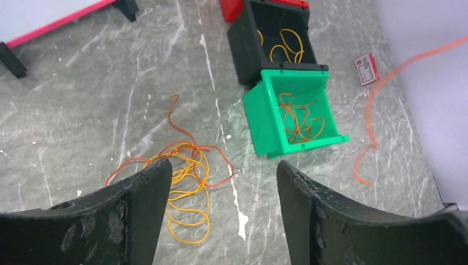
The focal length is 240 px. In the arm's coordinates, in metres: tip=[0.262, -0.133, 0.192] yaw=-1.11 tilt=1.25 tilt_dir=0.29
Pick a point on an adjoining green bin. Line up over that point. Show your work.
Adjoining green bin: at (299, 83)
Going straight down, the gripper lands at: (161, 186)
Gap right in the picture ≈ 0.192 m
Gap up in the picture ≈ 0.173 m
Picture right, in the arm's axes = (cos(yaw), sin(yaw)) = (cos(-1.11), sin(-1.11)) = (0.445, -0.896)
Picture up, in the arm's axes = (-sin(yaw), cos(yaw)) = (0.896, 0.445)
Move = gap right × picture right + gap up × picture up = 0.192 × (0.445, -0.896) + 0.173 × (0.896, 0.445) = (0.240, -0.095) m
New position = tip + move = (0.262, -0.133) + (0.240, -0.095) = (0.502, -0.228) m
Length of the move = √(0.240² + (-0.095)²) = 0.258 m
Lined up already (within 0.02 m)? 0.258 ≥ 0.02, so no
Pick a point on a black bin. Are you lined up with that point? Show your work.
Black bin: at (270, 19)
Going straight down, the gripper lands at: (161, 186)
Gap right in the picture ≈ 0.142 m
Gap up in the picture ≈ 0.287 m
Picture right, in the arm's axes = (cos(yaw), sin(yaw)) = (cos(-1.11), sin(-1.11)) = (0.445, -0.896)
Picture up, in the arm's axes = (-sin(yaw), cos(yaw)) = (0.896, 0.445)
Move = gap right × picture right + gap up × picture up = 0.142 × (0.445, -0.896) + 0.287 × (0.896, 0.445) = (0.320, 0.000) m
New position = tip + move = (0.262, -0.133) + (0.320, 0.000) = (0.582, -0.133) m
Length of the move = √(0.320² + 0.000²) = 0.320 m
Lined up (within 0.02 m)? 0.320 ≥ 0.02, so no
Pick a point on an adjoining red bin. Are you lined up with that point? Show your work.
Adjoining red bin: at (233, 11)
Going straight down, the gripper lands at: (161, 186)
Gap right in the picture ≈ 0.078 m
Gap up in the picture ≈ 0.287 m
Picture right, in the arm's axes = (cos(yaw), sin(yaw)) = (cos(-1.11), sin(-1.11)) = (0.445, -0.896)
Picture up, in the arm's axes = (-sin(yaw), cos(yaw)) = (0.896, 0.445)
Move = gap right × picture right + gap up × picture up = 0.078 × (0.445, -0.896) + 0.287 × (0.896, 0.445) = (0.292, 0.058) m
New position = tip + move = (0.262, -0.133) + (0.292, 0.058) = (0.554, -0.075) m
Length of the move = √(0.292² + 0.058²) = 0.298 m
Lined up (within 0.02 m)? 0.298 ≥ 0.02, so no
